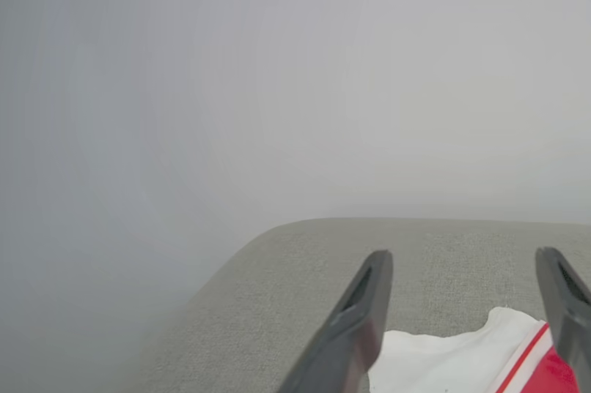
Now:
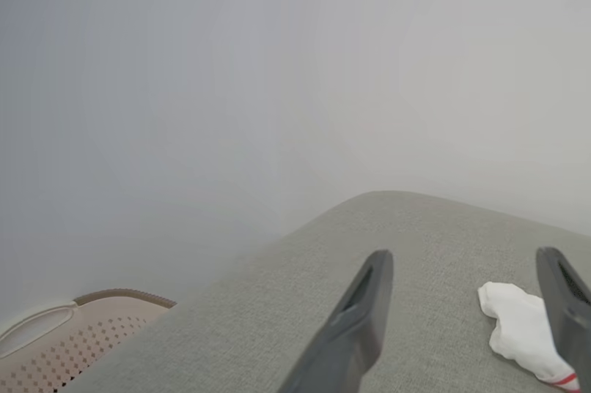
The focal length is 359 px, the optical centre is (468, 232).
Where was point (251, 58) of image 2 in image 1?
[87, 101]
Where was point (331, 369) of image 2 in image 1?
on the gripper
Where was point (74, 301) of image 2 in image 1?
out of view
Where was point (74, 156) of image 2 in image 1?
out of view
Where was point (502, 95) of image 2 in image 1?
[393, 85]
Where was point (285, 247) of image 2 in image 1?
[162, 348]
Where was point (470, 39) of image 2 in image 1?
[338, 28]
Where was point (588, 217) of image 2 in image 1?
[519, 197]
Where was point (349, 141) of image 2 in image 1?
[236, 172]
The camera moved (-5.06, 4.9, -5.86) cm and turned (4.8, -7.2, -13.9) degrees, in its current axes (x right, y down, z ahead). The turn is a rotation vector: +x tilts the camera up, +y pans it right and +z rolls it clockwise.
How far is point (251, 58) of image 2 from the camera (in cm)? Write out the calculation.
In image 1: (87, 101)
Lens distortion: too large to triangulate
Depth ~ 69.8 cm
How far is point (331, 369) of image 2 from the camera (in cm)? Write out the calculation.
In image 1: it moves with the camera, so can't triangulate
Depth ~ 6.5 cm
